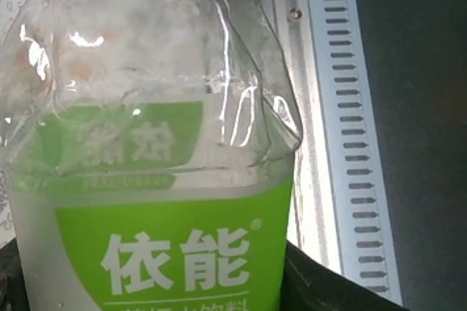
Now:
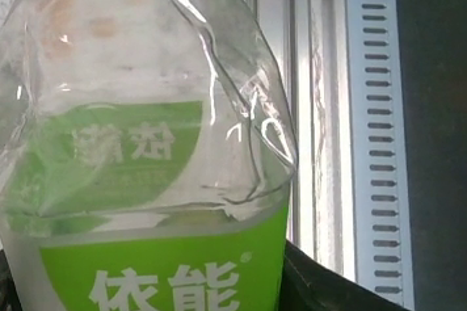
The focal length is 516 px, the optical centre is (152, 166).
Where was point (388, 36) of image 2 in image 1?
[355, 59]
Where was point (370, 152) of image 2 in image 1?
[348, 171]
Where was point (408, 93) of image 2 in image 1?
[379, 112]
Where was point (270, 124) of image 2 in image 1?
moved
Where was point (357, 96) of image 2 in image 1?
[330, 118]
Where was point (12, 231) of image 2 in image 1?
moved
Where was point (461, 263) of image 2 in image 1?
[446, 273]
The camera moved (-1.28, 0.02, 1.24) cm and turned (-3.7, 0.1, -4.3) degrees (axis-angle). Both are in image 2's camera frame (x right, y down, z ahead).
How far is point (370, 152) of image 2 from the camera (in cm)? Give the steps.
Match in image 1: (348, 171)
Lens distortion: small
Corrected for the turn = (348, 171) rotated by (3.7, -0.1, 4.3) degrees = (347, 152)
Parallax in x = 347 − 370 = -23 px
Pixels from centre = 347 − 152 = 195 px
Depth = (focal length × move right − pixels from centre × move ahead) ÷ parallax = (516 × (-1.28) − 195 × 1.24) ÷ (-23) = (-660.48 − 241.8) ÷ (-23) = -902.28 ÷ (-23) = 39.2 cm
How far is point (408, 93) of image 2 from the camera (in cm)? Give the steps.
Match in image 1: (379, 112)
Lens distortion: small
Corrected for the turn = (379, 112) rotated by (3.7, -0.1, 4.3) degrees = (384, 95)
Parallax in x = 384 − 408 = -24 px
Pixels from centre = 384 − 152 = 232 px
Depth = (focal length × move right − pixels from centre × move ahead) ÷ parallax = (516 × (-1.28) − 232 × 1.24) ÷ (-24) = (-660.48 − 287.68) ÷ (-24) = -948.16 ÷ (-24) = 39.5 cm
